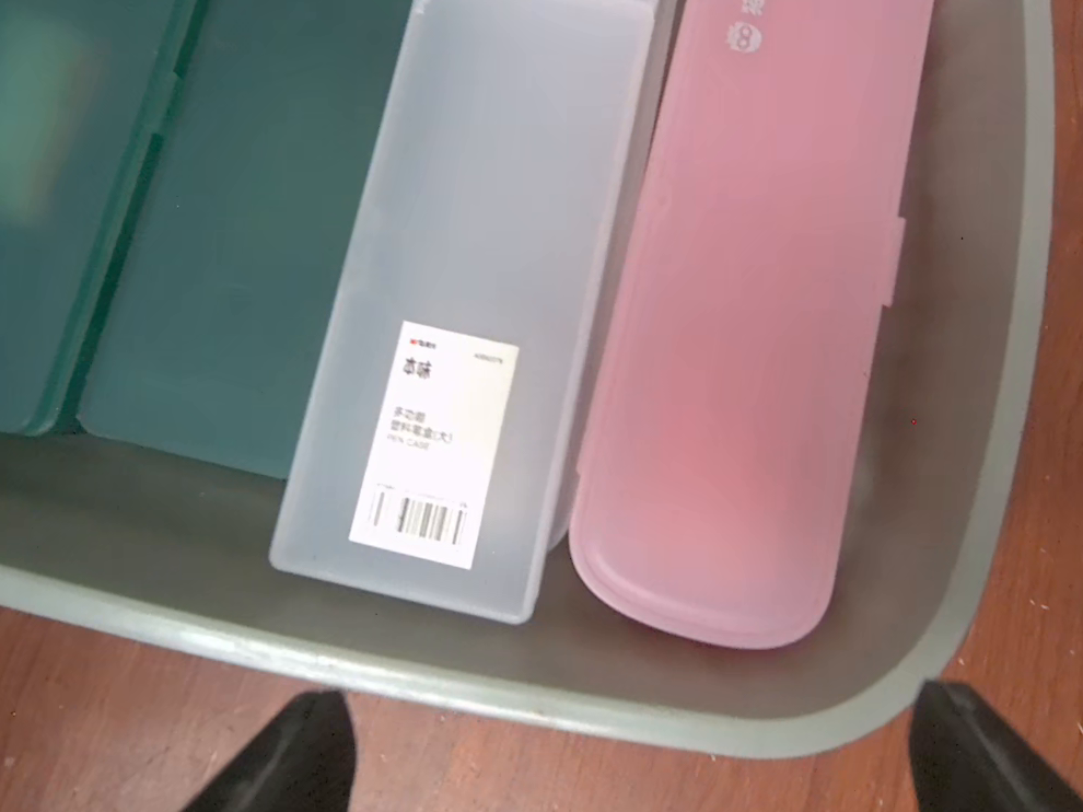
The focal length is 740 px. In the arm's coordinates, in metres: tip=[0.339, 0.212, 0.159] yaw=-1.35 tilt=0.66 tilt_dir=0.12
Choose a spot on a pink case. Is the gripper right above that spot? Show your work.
Pink case: pixel (770, 228)
Spot straight below the gripper: (615, 599)
Error right in the image ≈ 0.044 m
Error up in the image ≈ 0.099 m
Image right, in the arm's axes = (cos(yaw), sin(yaw)) = (cos(-1.35), sin(-1.35)) = (0.219, -0.976)
Image up, in the arm's axes = (-sin(yaw), cos(yaw)) = (0.976, 0.219)
Move = error right × image right + error up × image up = 0.044 × (0.219, -0.976) + 0.099 × (0.976, 0.219) = (0.106, -0.021) m
New position = tip + move = (0.339, 0.212) + (0.106, -0.021) = (0.445, 0.191) m
Length of the move = √(0.106² + (-0.021)²) = 0.108 m
Lined up (within 0.02 m)? 0.108 ≥ 0.02, so no
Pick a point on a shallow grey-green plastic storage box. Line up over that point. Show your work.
Shallow grey-green plastic storage box: pixel (99, 533)
Spot straight below the gripper: (615, 599)
Error right in the image ≈ -0.140 m
Error up in the image ≈ 0.016 m
Image right, in the arm's axes = (cos(yaw), sin(yaw)) = (cos(-1.35), sin(-1.35)) = (0.219, -0.976)
Image up, in the arm's axes = (-sin(yaw), cos(yaw)) = (0.976, 0.219)
Move = error right × image right + error up × image up = -0.140 × (0.219, -0.976) + 0.016 × (0.976, 0.219) = (-0.015, 0.140) m
New position = tip + move = (0.339, 0.212) + (-0.015, 0.140) = (0.324, 0.352) m
Length of the move = √((-0.015)² + 0.140²) = 0.141 m
Lined up before moving (within 0.02 m)? 0.141 ≥ 0.02, so no
